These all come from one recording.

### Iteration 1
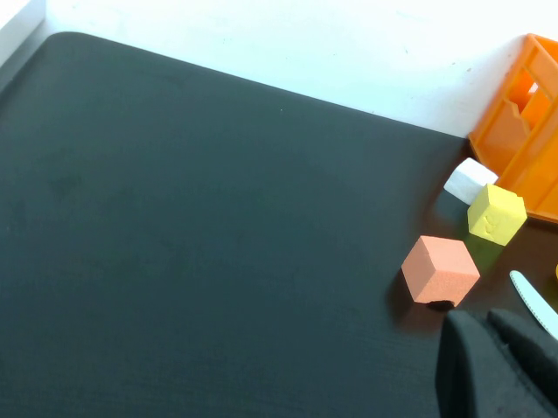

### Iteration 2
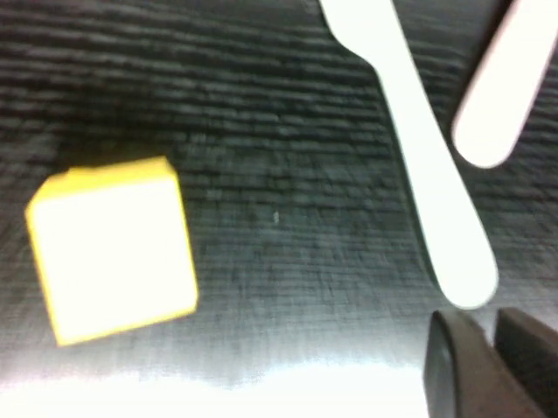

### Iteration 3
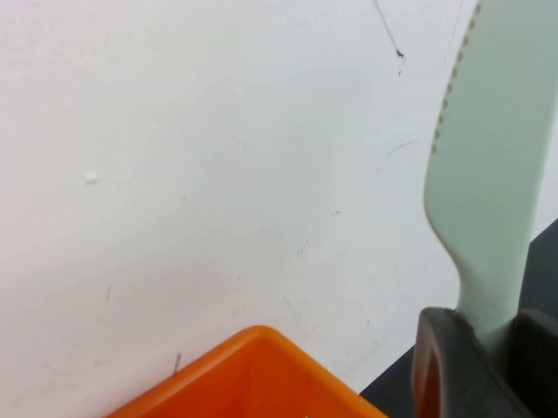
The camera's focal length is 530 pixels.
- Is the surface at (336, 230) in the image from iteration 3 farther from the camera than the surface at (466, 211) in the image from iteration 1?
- no
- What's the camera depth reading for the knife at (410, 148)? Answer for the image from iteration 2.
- approximately 20.7cm
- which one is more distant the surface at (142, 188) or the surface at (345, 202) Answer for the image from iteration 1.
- the surface at (345, 202)
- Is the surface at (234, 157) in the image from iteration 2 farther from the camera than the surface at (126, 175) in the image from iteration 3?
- yes
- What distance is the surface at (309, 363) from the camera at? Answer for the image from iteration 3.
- approximately 20.3cm
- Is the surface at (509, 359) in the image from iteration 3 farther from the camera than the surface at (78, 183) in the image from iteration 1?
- no
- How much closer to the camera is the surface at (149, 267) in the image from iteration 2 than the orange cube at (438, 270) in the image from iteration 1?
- 24.7cm
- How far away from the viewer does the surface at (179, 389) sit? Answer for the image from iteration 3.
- approximately 18.9cm
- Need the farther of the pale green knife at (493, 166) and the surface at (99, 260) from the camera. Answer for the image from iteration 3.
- the surface at (99, 260)
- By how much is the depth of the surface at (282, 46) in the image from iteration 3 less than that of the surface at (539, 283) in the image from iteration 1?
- 30.7cm
